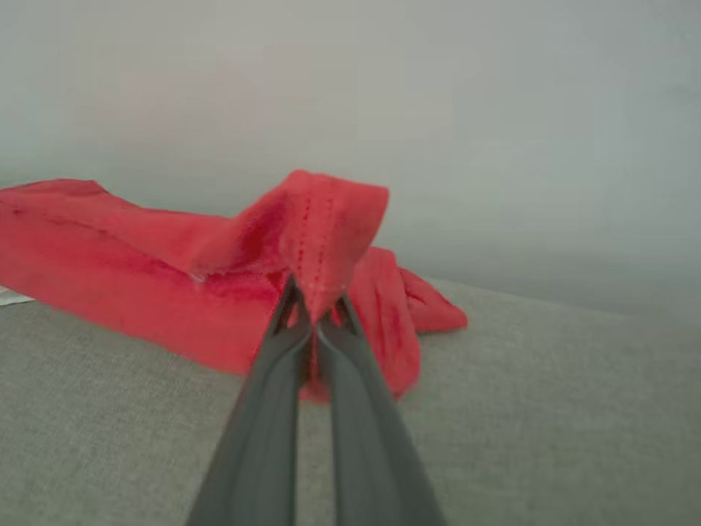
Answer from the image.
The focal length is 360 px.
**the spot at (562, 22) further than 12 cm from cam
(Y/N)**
Y

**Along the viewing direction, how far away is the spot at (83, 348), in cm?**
Roughly 20.6 cm

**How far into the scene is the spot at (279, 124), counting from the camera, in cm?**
Roughly 32.5 cm

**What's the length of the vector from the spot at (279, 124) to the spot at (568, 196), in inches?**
Roughly 10.4 in

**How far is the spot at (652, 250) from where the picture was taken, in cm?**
Roughly 36.7 cm

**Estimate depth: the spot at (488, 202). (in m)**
Roughly 0.355 m

